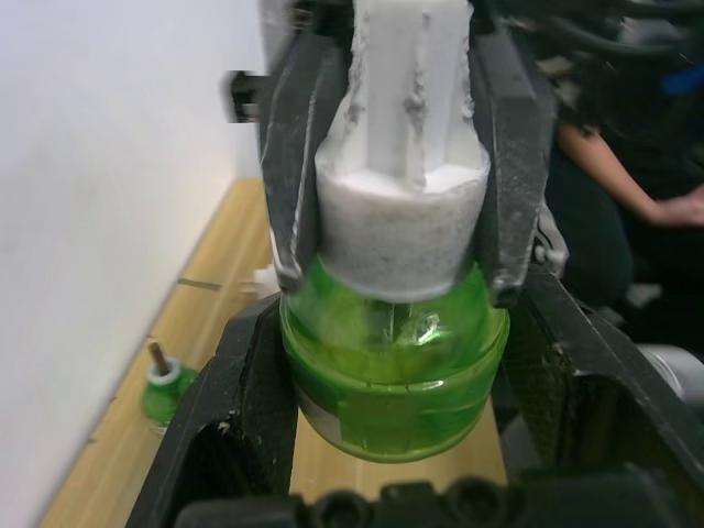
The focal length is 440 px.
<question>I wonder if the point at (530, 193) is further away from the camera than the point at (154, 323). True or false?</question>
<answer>false</answer>
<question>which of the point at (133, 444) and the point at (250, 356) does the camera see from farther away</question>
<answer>The point at (133, 444) is the more distant one.</answer>
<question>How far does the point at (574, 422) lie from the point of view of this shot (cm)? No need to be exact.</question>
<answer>The camera is 6 cm from the point at (574, 422).</answer>
